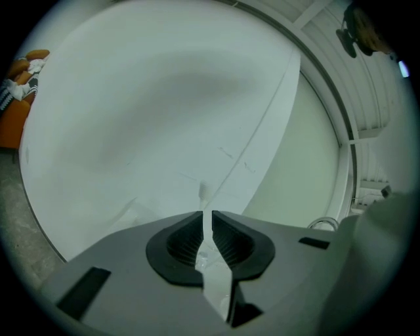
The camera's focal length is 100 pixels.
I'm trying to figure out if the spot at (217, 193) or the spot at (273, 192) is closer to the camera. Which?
spot at (217, 193)
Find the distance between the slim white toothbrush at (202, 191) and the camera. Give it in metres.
0.212
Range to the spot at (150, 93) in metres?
0.184
